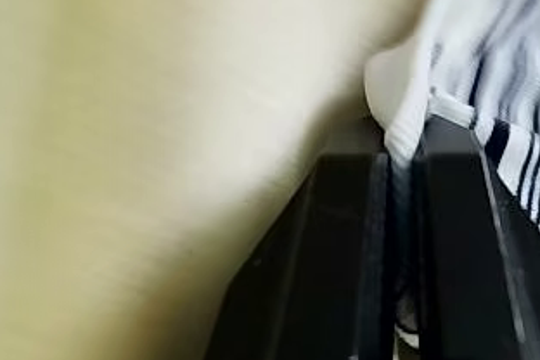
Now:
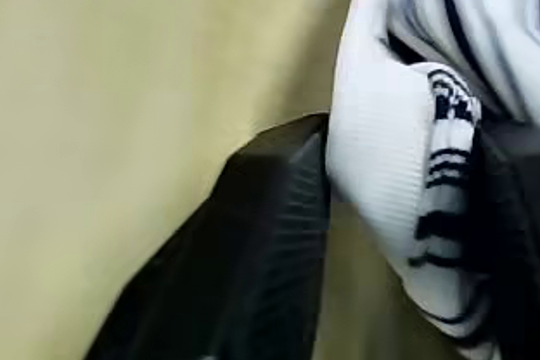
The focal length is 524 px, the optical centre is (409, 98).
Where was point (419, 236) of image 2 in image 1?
moved
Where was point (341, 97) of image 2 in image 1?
moved
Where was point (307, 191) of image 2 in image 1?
on the gripper
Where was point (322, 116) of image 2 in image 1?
on the gripper
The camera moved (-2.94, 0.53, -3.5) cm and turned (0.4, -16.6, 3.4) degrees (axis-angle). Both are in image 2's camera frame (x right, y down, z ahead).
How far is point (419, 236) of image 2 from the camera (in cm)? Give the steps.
Match in image 1: it moved, so can't triangulate
Depth ≈ 8.3 cm
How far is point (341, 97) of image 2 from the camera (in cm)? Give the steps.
Match in image 1: it moved, so can't triangulate
Depth ≈ 9.2 cm
